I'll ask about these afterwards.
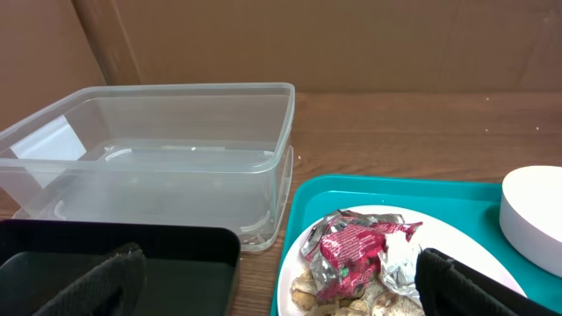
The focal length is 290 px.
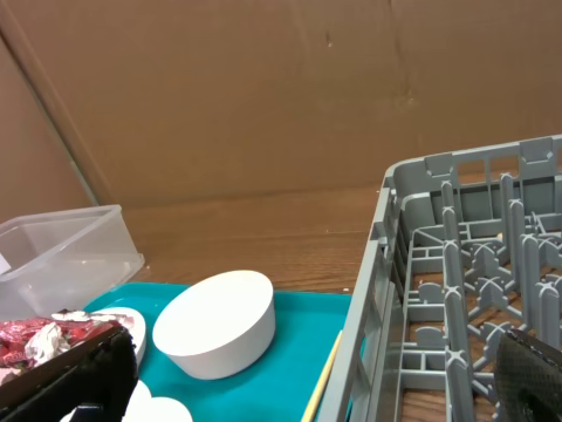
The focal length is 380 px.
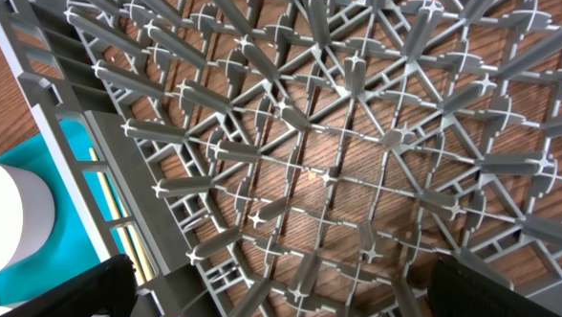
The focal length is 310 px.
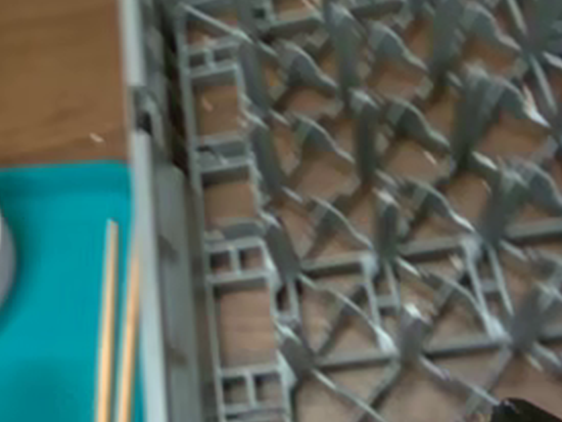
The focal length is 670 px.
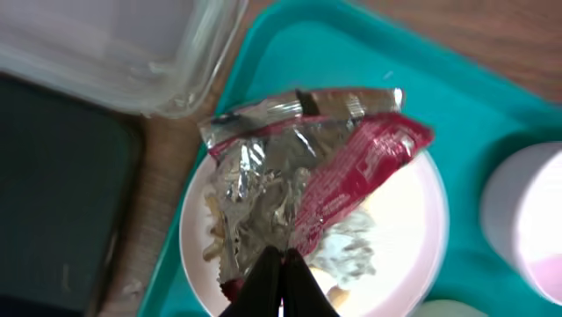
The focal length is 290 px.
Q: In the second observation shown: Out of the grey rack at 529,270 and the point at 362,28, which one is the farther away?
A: It's the point at 362,28.
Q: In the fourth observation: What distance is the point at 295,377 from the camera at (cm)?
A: Around 35.2 centimetres.
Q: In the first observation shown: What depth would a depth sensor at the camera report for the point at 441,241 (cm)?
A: About 26.6 centimetres.
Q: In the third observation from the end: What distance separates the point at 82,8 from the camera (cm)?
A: It's about 33.0 centimetres away.
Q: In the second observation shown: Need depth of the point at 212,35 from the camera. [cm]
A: 65.8 centimetres, roughly.
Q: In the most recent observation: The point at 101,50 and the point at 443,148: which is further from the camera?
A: I'd go with the point at 443,148.
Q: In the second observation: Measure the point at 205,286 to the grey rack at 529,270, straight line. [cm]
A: About 31.0 centimetres, straight-line.
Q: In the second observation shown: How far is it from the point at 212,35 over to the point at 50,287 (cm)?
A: I get 46.0 centimetres.
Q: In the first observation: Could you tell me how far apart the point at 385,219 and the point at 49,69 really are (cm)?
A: They're about 70.4 centimetres apart.
